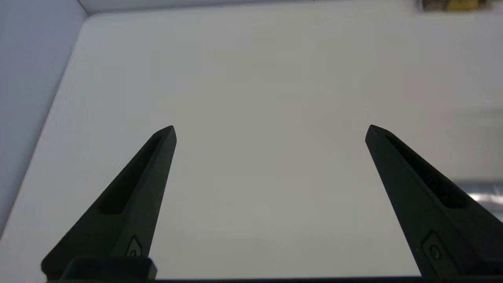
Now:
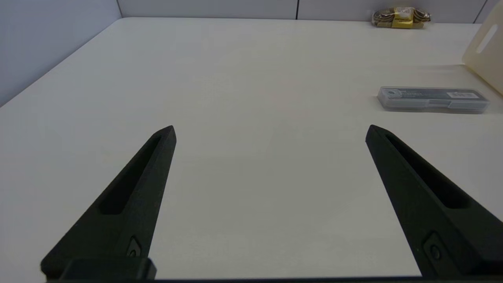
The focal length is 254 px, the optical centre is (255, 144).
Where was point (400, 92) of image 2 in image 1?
hidden
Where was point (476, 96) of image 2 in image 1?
out of view
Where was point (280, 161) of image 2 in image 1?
out of view
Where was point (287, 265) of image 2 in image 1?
out of view
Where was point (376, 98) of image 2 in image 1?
hidden
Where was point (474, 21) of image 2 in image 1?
out of view
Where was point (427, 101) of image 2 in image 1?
hidden
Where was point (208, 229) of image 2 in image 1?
out of view
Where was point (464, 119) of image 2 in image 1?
out of view
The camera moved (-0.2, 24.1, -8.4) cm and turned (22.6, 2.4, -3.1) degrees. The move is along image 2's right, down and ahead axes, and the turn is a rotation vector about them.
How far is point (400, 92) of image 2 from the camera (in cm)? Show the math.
In image 1: hidden, so can't triangulate
Depth ≈ 32.0 cm
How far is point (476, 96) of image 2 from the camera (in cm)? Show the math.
In image 1: out of view, so can't triangulate
Depth ≈ 31.5 cm
